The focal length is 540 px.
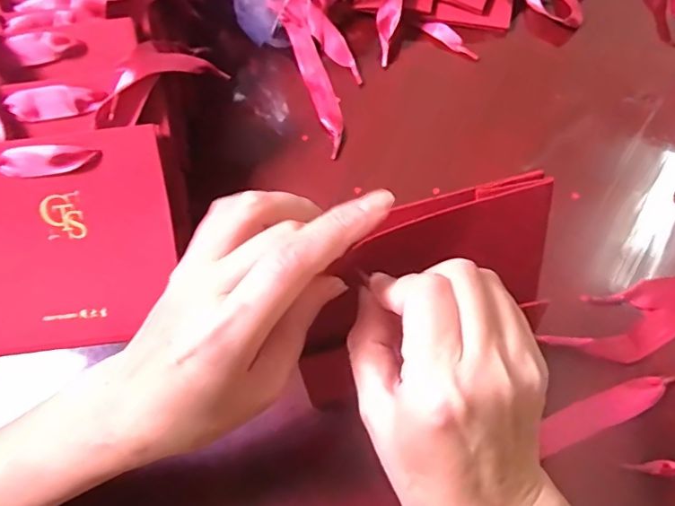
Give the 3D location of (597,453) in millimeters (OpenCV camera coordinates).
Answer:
(155, 120, 317)

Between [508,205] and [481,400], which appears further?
[508,205]

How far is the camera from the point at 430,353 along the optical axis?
0.189 meters

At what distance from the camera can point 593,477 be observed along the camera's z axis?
312 millimetres

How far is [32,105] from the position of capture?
363mm

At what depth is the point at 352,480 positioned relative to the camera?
1.047 ft

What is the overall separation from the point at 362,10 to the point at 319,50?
2.56 inches

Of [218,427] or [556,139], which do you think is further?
[556,139]

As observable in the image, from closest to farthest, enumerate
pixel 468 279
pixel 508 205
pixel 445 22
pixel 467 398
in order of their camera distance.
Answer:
pixel 467 398 → pixel 468 279 → pixel 508 205 → pixel 445 22

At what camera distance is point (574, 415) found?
32.3cm

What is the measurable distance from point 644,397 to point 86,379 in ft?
1.019

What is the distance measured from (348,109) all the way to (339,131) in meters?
0.028

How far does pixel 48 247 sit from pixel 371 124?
0.253 metres

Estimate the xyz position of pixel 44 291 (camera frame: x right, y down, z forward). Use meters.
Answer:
(-0.196, 0.026, 0.366)

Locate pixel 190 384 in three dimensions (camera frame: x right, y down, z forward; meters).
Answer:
(-0.056, 0.050, 0.206)

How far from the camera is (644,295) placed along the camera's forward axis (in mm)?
353

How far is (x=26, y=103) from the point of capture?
1.189 feet

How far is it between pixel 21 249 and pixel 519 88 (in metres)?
0.395

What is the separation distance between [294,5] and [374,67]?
0.089m

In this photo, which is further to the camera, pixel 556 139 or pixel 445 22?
pixel 445 22

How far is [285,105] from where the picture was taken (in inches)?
20.63

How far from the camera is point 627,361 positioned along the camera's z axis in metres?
0.334

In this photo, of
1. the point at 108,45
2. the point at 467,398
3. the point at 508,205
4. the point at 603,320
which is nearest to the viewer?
the point at 467,398
